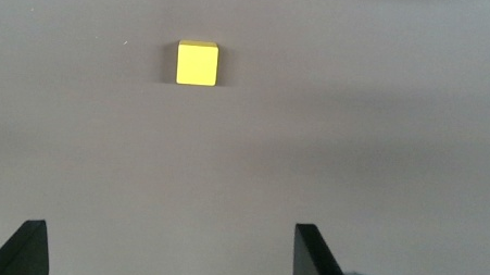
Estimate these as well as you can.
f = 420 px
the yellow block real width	5 cm
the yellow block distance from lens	54 cm
